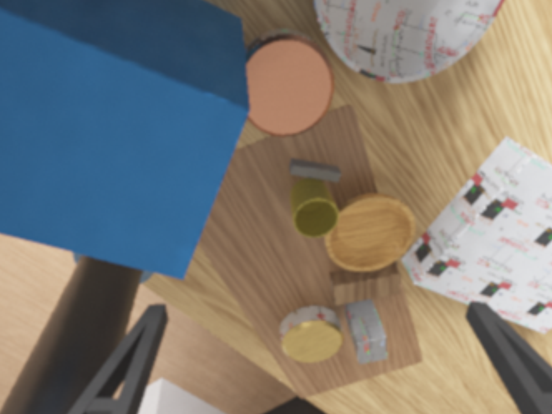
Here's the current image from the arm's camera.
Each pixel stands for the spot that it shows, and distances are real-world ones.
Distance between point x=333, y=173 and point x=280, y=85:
11 cm
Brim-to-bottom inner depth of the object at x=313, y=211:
5 cm
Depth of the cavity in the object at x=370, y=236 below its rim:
2 cm
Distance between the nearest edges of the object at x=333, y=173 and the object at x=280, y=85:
3 cm
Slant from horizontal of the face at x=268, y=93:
0°
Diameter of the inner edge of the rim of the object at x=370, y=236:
9 cm
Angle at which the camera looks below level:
58°
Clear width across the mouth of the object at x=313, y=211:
4 cm
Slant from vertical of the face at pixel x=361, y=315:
0°
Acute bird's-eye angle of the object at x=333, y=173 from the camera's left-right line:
13°
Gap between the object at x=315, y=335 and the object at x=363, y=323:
1 cm
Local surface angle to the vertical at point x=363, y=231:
90°
